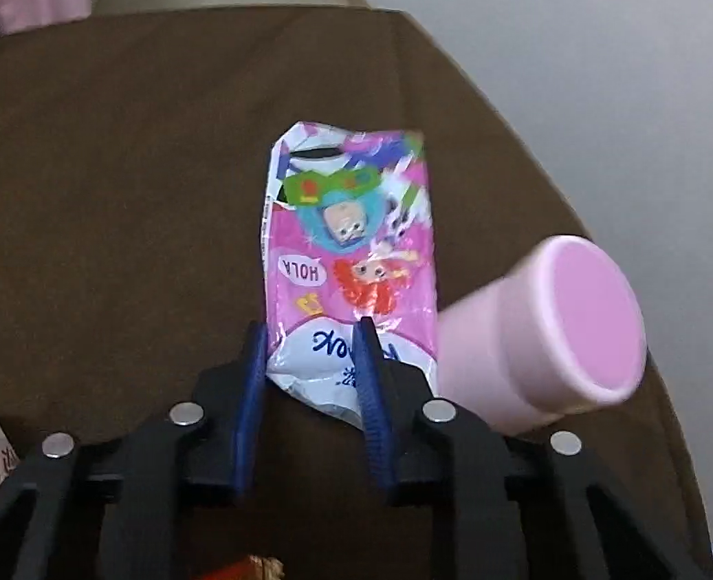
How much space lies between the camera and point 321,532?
0.112 metres

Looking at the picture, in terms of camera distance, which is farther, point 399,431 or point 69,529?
point 399,431

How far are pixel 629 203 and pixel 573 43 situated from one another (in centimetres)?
27.7

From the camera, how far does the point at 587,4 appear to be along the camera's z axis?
486mm

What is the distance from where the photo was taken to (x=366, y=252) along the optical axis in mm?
143

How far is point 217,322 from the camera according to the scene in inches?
4.91

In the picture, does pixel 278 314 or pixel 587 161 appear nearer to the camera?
pixel 278 314

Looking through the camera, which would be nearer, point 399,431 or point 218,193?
point 399,431

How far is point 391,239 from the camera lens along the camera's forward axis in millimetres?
146

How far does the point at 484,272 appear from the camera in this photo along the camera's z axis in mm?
180

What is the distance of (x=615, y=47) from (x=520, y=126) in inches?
10.11

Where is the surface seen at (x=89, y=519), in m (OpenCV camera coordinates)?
(-0.045, 0.044, 0.056)

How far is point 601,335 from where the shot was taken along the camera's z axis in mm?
98

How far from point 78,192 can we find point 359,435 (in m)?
0.124

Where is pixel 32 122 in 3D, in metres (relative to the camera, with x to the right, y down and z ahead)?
(-0.124, -0.061, 0.118)

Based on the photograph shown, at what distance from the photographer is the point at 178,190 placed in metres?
0.136

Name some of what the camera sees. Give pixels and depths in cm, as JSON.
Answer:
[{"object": "pink wrapper", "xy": [353, 239], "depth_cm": 14.4}, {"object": "pink cup", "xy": [538, 338], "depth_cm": 9.6}, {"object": "tabletop", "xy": [37, 206], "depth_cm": 11.0}]

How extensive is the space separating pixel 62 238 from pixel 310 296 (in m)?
0.083
